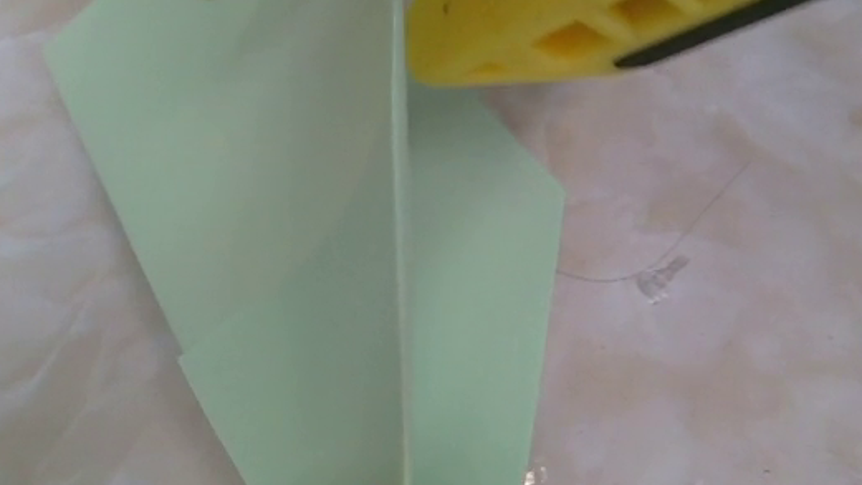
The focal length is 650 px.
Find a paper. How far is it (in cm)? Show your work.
Position in the image: (189, 136)
Edges: (164, 309), (521, 151)
Apparent size = √((521 − 164)² + (309 − 151)²) = 390 px
Physical size ≈ 9.1 cm
Depth = focal length × physical size / apparent size = 650 × 9.1 / 390 = 15.2 cm
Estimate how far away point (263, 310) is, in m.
0.14
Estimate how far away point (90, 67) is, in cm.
17.4
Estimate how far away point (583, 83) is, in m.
0.17
